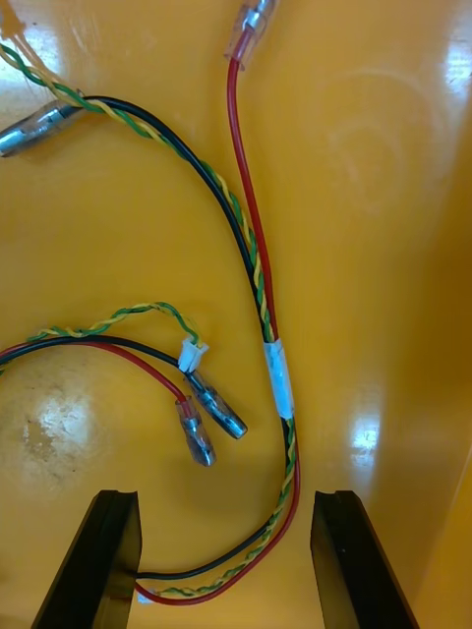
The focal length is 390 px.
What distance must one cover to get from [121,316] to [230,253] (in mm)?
33

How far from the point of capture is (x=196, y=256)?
0.098 m

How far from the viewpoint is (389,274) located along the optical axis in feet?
0.325

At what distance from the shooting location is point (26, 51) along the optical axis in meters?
0.082

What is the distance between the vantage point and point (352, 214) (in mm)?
94

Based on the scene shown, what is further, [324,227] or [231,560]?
[231,560]

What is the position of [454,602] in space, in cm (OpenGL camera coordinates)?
(7.5, -9.5, -12.6)

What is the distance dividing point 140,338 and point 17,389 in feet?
0.137

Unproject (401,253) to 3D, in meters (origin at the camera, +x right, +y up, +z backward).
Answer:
(0.044, 0.015, -0.097)

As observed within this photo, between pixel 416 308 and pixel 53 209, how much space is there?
9.6 centimetres

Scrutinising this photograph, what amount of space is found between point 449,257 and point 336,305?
0.099ft

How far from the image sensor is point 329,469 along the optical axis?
0.400 feet

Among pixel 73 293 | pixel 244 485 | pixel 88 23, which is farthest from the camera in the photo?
pixel 244 485

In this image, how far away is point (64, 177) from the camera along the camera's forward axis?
0.300 ft

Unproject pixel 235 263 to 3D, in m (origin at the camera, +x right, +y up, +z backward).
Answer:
(0.002, 0.013, -0.098)

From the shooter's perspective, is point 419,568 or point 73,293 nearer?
point 73,293

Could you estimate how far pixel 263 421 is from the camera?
0.380 feet

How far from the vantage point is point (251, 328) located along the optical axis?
10.5 centimetres

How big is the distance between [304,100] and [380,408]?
8.5 cm

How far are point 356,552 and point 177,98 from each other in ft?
0.353

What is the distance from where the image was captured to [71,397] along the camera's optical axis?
0.374ft

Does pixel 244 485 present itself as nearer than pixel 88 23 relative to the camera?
No

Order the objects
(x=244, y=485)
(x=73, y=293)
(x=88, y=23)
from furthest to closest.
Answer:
(x=244, y=485) → (x=73, y=293) → (x=88, y=23)
